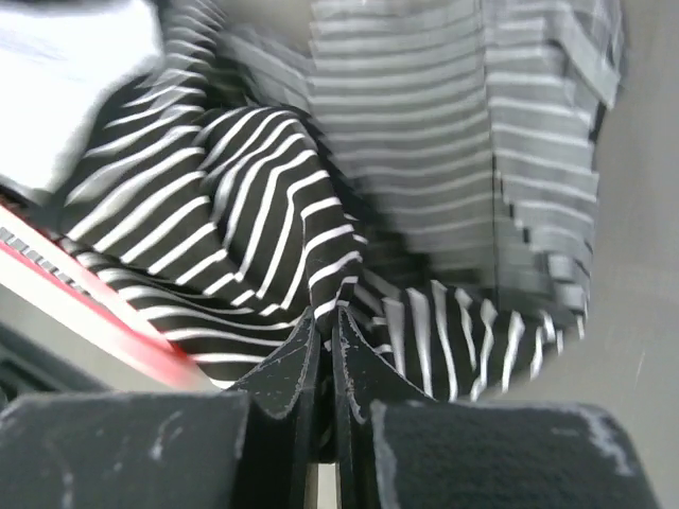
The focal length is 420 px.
### What's the distance from my viewpoint to the striped cloth at (x=255, y=212)? In cm, please.
The range from the camera to the striped cloth at (x=255, y=212) is 18.2 cm.

### If you measured straight from the spot at pixel (x=334, y=124) to the striped cloth at (x=255, y=212) with a ruler, what would you get? In cm, please.
The segment joining the spot at pixel (x=334, y=124) and the striped cloth at (x=255, y=212) has a length of 6.7 cm.

### Compute the depth of the spot at pixel (x=136, y=144) in camera coordinates. In cm, please.
The range from the camera to the spot at pixel (x=136, y=144) is 19.4 cm.

### closer one? the spot at pixel (x=632, y=231) / the spot at pixel (x=240, y=100)
Out of the spot at pixel (x=632, y=231) and the spot at pixel (x=240, y=100), closest to the camera is the spot at pixel (x=632, y=231).

### How far back from the lens is the spot at pixel (x=533, y=197)? In cm, please.
The depth at the spot at pixel (x=533, y=197) is 18.5 cm.

### Guess how far the spot at pixel (x=472, y=67) is from the lens. In cm, please.
From the look of it, the spot at pixel (x=472, y=67) is 19.6 cm from the camera.

### Work out how far the spot at pixel (x=334, y=124) is from the camera's viewpoint. In cm, please.
The spot at pixel (x=334, y=124) is at a depth of 21.3 cm.

### Compute the norm of the vector from the spot at pixel (x=240, y=100) to the spot at pixel (x=533, y=197). In cm, please.
In the real scene, the spot at pixel (x=240, y=100) and the spot at pixel (x=533, y=197) are separated by 15.5 cm, point to point.

